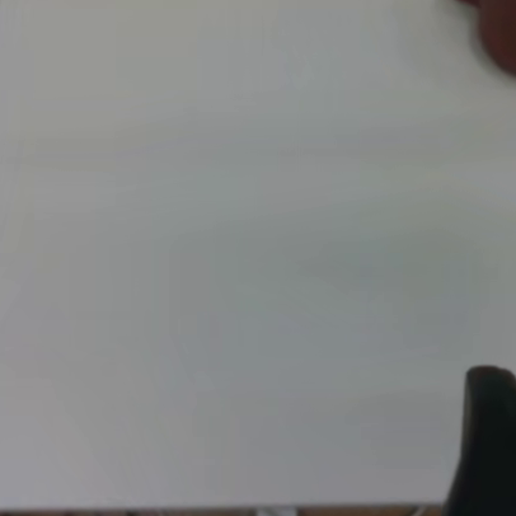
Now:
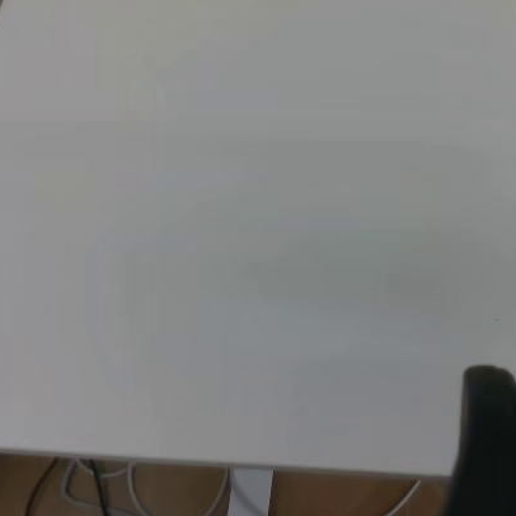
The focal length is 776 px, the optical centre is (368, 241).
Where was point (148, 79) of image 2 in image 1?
[134, 122]
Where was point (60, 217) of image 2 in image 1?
[60, 270]
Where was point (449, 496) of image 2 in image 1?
on the gripper
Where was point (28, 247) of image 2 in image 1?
[31, 302]
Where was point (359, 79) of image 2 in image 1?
[343, 103]
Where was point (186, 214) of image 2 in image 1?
[183, 256]
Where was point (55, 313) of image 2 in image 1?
[63, 367]
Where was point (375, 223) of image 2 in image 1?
[371, 249]
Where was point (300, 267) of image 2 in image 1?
[300, 300]
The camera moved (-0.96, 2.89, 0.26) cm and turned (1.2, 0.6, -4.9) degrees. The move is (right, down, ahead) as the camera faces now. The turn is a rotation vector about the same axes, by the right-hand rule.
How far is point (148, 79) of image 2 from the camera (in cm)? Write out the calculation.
Same point in image 1: (134, 122)
Lens distortion: small
Corrected for the turn = (134, 122) rotated by (-1.2, -0.6, 4.9) degrees = (136, 118)
Parallax in y = 118 - 79 = 39 px
Pixels from centre = 118 - 241 = -123 px
Depth = (focal length * move down - pixels from centre * move ahead) / parallax = (776 * 2.89 - (-123) * 0.26) / 39 = (2242.64 - (-31.98)) / 39 = 2274.62 / 39 = 58.3 cm
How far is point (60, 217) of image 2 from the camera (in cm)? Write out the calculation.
Same point in image 1: (60, 270)
Lens distortion: small
Corrected for the turn = (60, 270) rotated by (-1.2, -0.6, 4.9) degrees = (48, 260)
Parallax in y = 260 - 217 = 43 px
Pixels from centre = 260 - 241 = 19 px
Depth = (focal length * move down - pixels from centre * move ahead) / parallax = (776 * 2.89 - 19 * 0.26) / 43 = (2242.64 - 4.94) / 43 = 2237.7 / 43 = 52.0 cm
